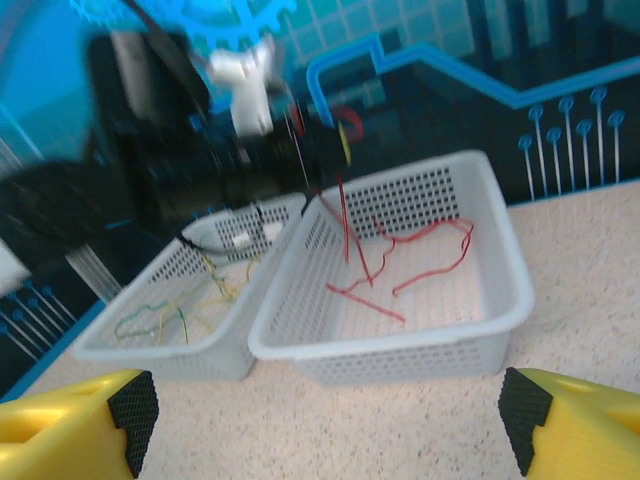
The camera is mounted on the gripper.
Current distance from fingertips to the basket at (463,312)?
About 390 millimeters.
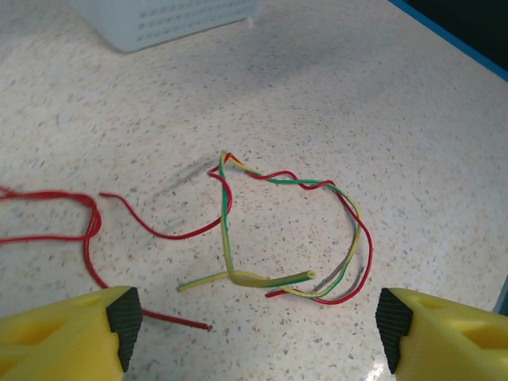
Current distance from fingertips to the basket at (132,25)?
About 276 millimeters.
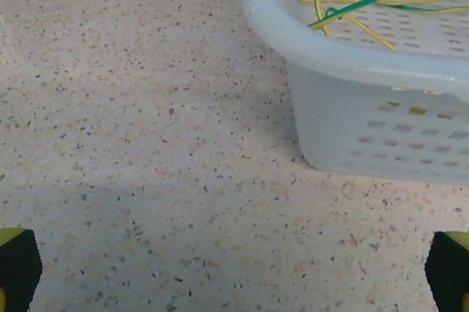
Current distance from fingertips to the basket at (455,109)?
About 92 millimeters.
